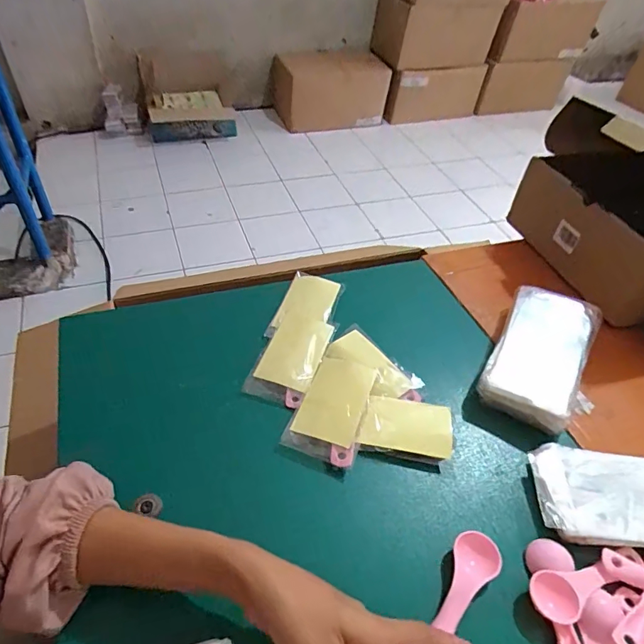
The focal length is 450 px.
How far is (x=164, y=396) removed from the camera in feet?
1.426

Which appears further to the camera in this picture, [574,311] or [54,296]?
[54,296]

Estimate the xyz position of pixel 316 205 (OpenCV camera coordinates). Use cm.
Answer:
(-3.0, -56.1, 224.6)

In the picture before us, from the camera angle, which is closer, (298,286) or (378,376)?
(378,376)

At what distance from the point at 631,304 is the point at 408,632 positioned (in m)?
0.461

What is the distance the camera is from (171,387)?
44.3 centimetres

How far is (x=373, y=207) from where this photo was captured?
2.323 metres

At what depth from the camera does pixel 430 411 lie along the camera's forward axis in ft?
1.496

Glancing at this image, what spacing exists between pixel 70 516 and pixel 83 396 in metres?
0.157

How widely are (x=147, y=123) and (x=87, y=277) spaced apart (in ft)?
4.007

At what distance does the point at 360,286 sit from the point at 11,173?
162.7 centimetres

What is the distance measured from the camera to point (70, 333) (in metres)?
0.464

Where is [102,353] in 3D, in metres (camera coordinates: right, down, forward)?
(-0.229, 0.033, 0.453)

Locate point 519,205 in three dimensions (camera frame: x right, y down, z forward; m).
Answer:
(0.293, -0.171, 0.713)

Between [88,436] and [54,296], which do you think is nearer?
[88,436]

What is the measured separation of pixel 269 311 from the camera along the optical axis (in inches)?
20.88

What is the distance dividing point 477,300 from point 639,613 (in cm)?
36.6

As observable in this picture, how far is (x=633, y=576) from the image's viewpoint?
1.168ft

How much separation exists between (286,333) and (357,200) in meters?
1.946

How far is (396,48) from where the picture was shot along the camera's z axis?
8.204 ft

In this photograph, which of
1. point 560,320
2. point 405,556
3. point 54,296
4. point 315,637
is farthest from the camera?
point 54,296

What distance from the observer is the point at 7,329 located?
1.512 meters

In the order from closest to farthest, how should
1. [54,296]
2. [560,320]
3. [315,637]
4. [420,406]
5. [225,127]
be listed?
1. [315,637]
2. [420,406]
3. [560,320]
4. [54,296]
5. [225,127]
